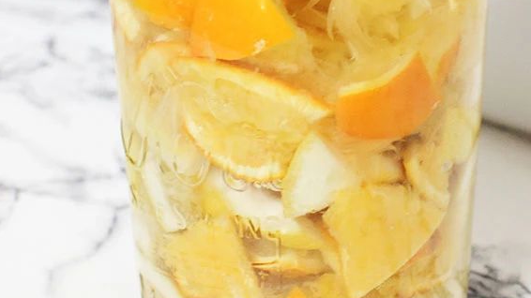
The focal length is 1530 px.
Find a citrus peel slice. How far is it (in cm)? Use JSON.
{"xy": [245, 116], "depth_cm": 37.5}
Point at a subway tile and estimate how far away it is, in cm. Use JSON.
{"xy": [523, 41], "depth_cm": 52.9}
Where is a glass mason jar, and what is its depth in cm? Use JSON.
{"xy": [297, 65], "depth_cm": 37.0}
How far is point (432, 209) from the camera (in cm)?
40.0
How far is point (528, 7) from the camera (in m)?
0.52
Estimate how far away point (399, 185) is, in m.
0.39
